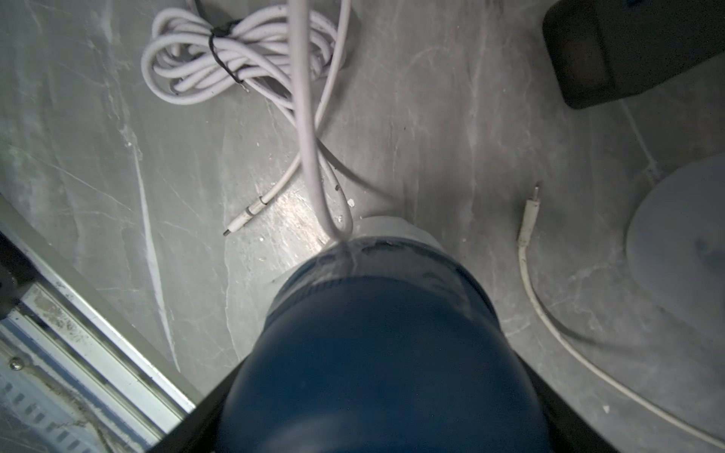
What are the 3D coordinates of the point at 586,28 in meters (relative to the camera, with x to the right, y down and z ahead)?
(0.084, -0.071, 0.100)

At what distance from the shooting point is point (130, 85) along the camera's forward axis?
0.144 metres

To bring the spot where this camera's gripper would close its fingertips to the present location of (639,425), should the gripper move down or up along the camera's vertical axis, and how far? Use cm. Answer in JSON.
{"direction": "down", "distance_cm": 7.8}

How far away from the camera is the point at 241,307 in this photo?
17.1cm

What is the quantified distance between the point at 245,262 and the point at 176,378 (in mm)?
110

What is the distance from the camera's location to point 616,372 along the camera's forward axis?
0.530 ft

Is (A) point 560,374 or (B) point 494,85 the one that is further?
(A) point 560,374

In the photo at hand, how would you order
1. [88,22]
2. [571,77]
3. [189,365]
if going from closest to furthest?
[571,77] → [88,22] → [189,365]

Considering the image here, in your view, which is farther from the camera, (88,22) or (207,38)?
(88,22)

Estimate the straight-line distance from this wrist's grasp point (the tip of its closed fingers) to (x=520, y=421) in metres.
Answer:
0.053

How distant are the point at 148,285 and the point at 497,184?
0.232 m

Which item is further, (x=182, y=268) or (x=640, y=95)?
(x=182, y=268)

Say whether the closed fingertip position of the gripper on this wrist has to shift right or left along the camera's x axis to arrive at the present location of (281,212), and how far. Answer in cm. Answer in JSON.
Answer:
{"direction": "left", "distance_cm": 5.6}

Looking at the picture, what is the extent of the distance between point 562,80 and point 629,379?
0.178 meters

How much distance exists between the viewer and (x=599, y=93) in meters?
0.106

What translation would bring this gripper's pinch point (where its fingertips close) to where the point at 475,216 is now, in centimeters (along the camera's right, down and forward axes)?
(5.7, -5.3, 5.0)

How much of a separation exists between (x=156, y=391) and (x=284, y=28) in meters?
0.250

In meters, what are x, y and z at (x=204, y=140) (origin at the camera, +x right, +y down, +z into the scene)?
(-0.099, -0.044, 0.147)

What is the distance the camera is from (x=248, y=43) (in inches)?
4.44

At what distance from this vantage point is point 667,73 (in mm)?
99

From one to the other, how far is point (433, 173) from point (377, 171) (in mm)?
31

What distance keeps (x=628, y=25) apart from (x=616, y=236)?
0.099 meters

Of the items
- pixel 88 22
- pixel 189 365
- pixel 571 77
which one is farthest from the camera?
pixel 189 365

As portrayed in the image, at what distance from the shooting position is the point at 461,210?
14.5 cm

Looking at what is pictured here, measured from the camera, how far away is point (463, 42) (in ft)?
0.415

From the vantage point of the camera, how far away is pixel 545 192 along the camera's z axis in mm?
140

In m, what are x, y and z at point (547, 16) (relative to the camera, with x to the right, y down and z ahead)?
(0.081, -0.090, 0.119)
